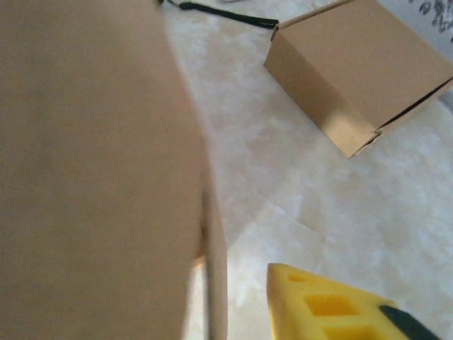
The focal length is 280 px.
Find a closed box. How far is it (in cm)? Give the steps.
Position in the image: (357, 71)
Endpoints: (309, 12), (405, 118)
Size in the image = √((405 - 309)² + (118 - 12)²) = 143 px
Real size ≈ 15.4 cm
Depth = focal length × real size / size in the image = 280 × 15.4 / 143 = 30.2 cm
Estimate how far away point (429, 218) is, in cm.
27.6
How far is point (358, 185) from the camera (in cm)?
28.1
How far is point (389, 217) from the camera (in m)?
0.27
